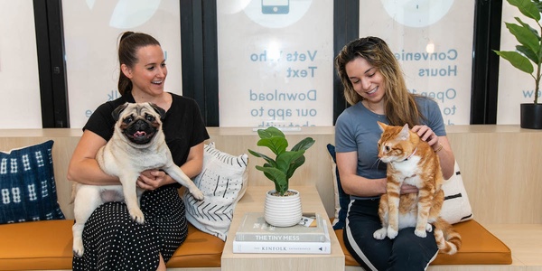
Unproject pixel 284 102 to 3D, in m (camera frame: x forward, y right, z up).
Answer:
(3.45, 0.10, 0.26)

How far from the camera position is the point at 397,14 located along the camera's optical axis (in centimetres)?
337

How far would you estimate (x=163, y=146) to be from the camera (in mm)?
2178

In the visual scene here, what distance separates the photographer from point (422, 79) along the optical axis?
3414 mm

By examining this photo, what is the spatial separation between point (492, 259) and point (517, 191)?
3.00 ft

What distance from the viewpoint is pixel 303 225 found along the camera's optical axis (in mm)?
1865

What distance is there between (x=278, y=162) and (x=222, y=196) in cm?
66

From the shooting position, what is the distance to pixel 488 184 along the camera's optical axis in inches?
110

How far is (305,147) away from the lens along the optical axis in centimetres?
197

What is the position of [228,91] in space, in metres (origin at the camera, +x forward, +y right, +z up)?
(3.43, -0.34, 0.35)

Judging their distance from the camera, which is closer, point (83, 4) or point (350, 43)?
point (350, 43)

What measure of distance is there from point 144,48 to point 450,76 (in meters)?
2.36

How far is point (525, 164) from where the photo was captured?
9.09 ft

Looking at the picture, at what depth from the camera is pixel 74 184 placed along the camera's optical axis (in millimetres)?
2355

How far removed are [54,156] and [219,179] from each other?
1191mm

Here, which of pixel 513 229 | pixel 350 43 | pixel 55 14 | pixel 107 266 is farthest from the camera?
pixel 55 14

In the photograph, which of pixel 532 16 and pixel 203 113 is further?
pixel 203 113

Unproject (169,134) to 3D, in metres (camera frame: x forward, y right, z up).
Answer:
(2.37, -0.56, 0.01)

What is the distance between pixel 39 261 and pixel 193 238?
762mm

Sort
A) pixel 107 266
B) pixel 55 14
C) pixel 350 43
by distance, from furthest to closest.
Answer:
pixel 55 14, pixel 350 43, pixel 107 266

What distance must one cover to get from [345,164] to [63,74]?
92.9 inches

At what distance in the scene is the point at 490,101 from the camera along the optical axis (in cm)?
334
